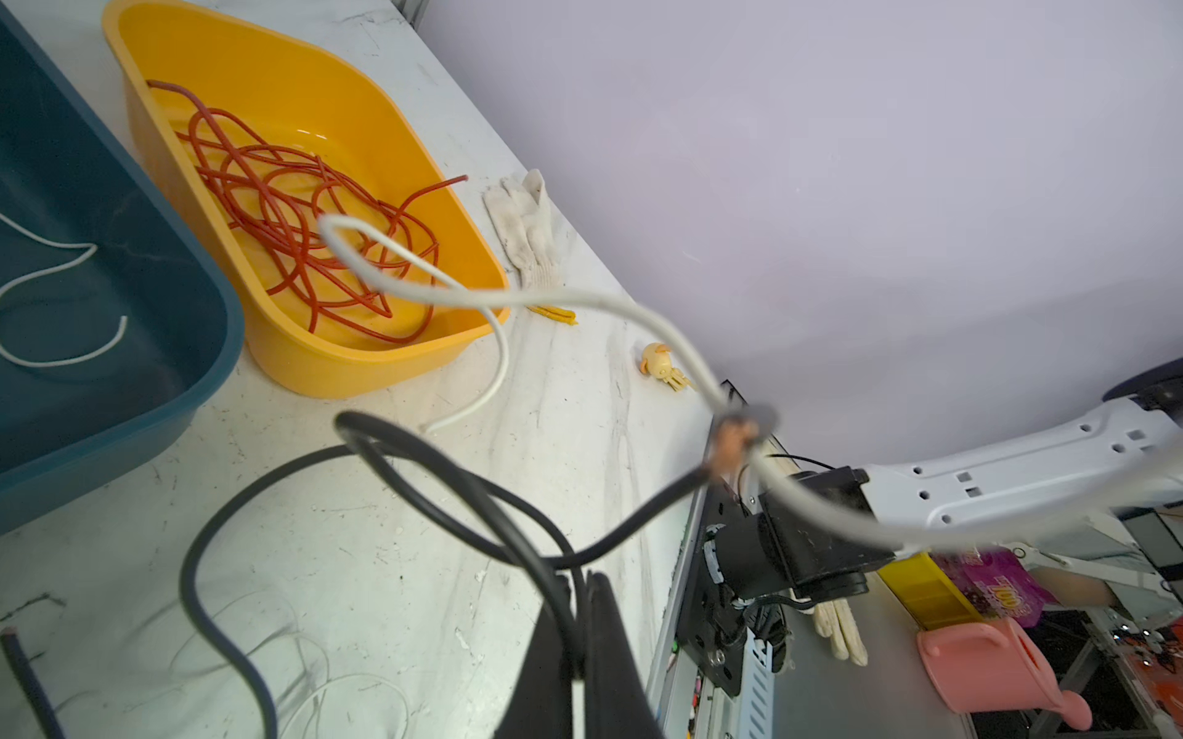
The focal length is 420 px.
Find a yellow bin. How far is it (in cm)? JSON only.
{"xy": [926, 591], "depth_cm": 64.8}
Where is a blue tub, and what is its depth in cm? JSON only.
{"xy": [92, 417], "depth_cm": 17.9}
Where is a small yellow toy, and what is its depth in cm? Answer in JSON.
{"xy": [655, 358], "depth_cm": 49.7}
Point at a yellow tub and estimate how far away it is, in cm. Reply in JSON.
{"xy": [314, 106], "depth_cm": 32.9}
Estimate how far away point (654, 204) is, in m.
0.608
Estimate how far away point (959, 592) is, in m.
0.636
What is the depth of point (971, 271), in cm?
49.2
